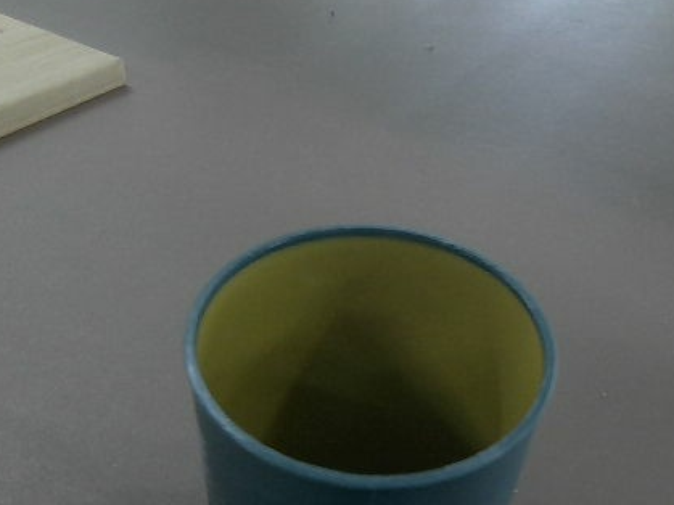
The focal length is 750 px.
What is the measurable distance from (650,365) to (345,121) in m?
0.24

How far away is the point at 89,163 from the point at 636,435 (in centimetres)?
30.0

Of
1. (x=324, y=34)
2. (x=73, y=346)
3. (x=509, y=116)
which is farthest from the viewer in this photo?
(x=324, y=34)

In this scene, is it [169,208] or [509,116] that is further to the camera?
[509,116]

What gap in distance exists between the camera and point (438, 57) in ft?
1.81

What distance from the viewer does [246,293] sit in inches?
7.37

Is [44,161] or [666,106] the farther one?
[666,106]

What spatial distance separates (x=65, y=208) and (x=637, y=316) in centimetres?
27.2

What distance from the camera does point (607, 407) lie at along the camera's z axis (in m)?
0.28

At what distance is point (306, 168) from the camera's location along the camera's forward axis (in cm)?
41.4

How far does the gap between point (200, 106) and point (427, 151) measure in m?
0.14

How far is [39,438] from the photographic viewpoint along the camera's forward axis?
0.26m

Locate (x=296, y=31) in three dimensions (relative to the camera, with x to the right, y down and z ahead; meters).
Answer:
(-0.030, -0.166, 0.577)

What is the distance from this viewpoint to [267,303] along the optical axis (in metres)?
0.19

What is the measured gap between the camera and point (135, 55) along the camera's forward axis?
1.715 ft

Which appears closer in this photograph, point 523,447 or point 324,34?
point 523,447

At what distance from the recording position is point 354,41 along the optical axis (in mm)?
569

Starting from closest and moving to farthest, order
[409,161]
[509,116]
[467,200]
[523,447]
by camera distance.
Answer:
[523,447]
[467,200]
[409,161]
[509,116]

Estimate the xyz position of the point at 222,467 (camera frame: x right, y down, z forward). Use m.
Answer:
(-0.024, 0.045, 0.157)

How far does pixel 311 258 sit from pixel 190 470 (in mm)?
98

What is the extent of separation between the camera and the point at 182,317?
311 mm

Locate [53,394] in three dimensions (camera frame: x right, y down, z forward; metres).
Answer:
(-0.101, 0.051, 0.274)

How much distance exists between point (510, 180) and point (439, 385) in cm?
22.9
